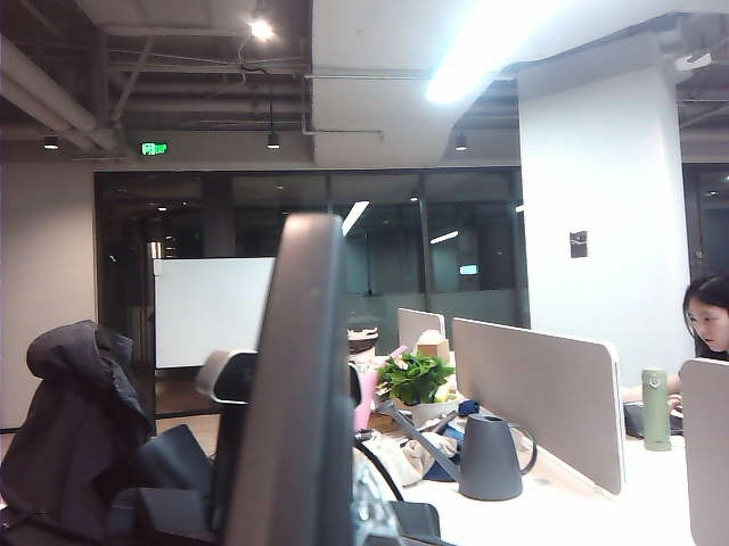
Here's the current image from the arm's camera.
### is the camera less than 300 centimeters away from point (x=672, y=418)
yes

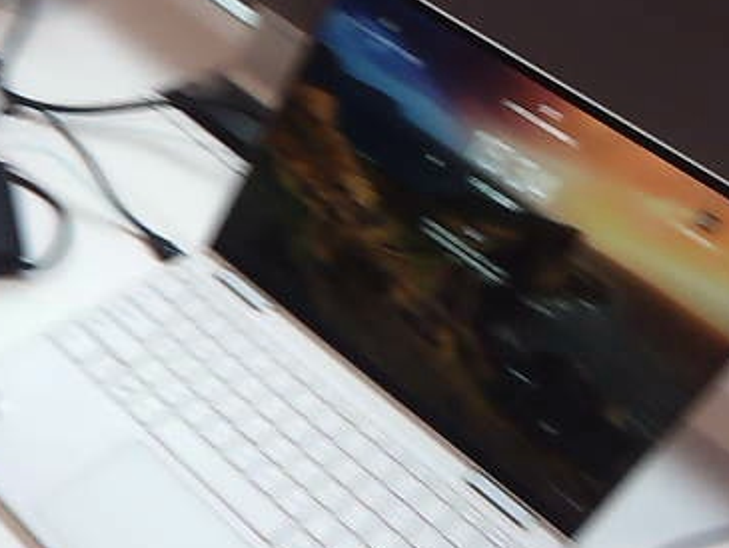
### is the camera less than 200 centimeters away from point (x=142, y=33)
yes

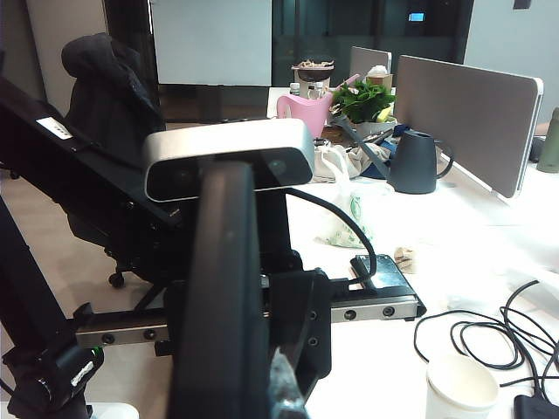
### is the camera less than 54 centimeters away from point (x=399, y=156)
no

